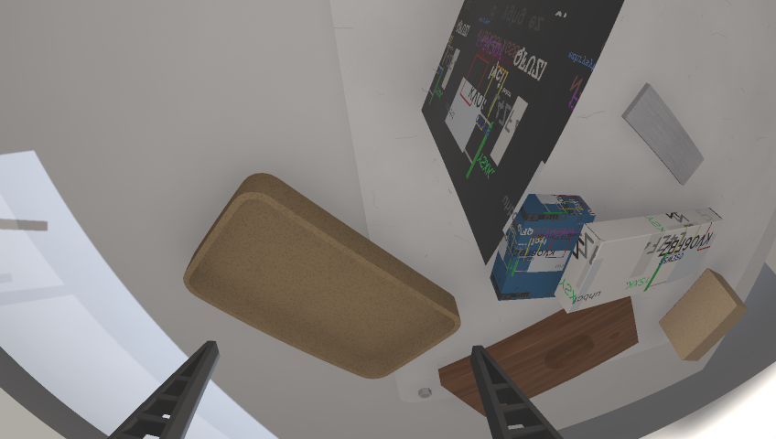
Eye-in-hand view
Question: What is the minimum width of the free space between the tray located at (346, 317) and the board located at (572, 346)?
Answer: 5cm.

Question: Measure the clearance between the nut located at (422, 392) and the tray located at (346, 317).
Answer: 6cm.

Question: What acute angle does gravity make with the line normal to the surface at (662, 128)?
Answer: 0°.

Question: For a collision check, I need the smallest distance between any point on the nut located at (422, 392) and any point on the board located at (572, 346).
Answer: 2cm.

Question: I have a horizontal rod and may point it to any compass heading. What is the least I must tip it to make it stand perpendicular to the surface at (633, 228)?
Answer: 0°.

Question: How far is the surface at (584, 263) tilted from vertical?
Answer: 9°.

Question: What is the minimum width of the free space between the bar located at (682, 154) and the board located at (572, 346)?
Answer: 8cm.

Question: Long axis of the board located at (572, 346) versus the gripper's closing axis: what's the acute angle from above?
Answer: 36°.

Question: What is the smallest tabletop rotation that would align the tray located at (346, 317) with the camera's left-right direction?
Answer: 43°.

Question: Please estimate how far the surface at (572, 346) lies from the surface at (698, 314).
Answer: 12cm.

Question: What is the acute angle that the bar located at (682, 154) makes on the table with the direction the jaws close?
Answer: 30°.

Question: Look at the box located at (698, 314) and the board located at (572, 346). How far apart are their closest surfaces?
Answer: 3cm.

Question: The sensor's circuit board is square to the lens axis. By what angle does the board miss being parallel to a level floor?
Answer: 35°.

